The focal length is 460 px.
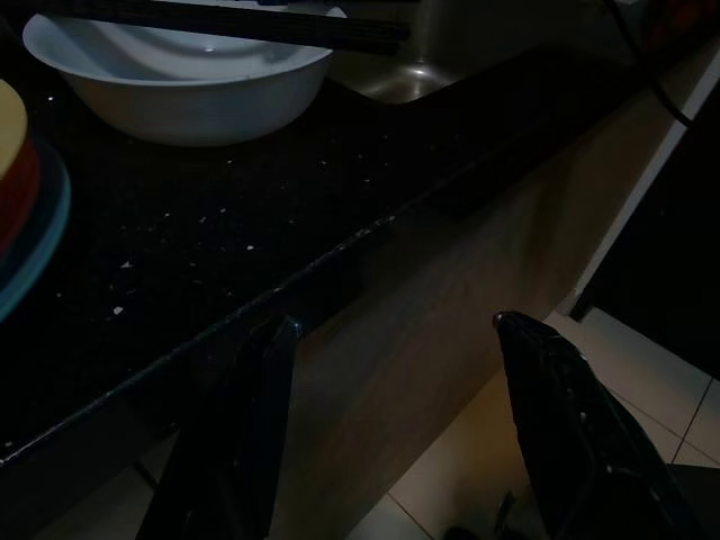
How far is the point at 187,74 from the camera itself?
0.903 feet

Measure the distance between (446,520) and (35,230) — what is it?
0.899 m

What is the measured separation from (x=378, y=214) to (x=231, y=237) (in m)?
0.066

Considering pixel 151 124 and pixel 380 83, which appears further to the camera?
pixel 380 83

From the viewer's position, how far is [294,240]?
0.187 metres

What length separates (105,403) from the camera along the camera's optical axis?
13.5 centimetres

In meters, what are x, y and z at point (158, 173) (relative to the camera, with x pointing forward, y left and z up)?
(0.211, 0.098, 0.044)

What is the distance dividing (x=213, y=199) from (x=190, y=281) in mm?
49

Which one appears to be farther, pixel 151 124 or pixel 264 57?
pixel 264 57

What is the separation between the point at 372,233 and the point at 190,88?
4.11 inches

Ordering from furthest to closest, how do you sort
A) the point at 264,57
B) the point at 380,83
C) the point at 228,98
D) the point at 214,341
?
the point at 380,83, the point at 264,57, the point at 228,98, the point at 214,341

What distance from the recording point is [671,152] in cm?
91.9

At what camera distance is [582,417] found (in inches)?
2.82

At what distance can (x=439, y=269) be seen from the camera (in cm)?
31.2

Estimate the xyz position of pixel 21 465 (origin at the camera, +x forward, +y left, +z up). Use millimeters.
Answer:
(123, 96, -56)

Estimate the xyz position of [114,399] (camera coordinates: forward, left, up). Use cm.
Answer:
(13.7, 7.8, -4.2)

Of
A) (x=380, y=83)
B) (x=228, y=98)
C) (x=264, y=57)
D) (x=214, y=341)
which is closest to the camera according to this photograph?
(x=214, y=341)

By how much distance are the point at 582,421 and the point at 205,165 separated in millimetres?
200

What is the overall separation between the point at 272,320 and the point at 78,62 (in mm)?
222

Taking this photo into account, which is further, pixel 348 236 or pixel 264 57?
pixel 264 57

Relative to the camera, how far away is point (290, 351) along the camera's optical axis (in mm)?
106

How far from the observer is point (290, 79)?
22.2cm

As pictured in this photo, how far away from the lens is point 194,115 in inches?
8.31
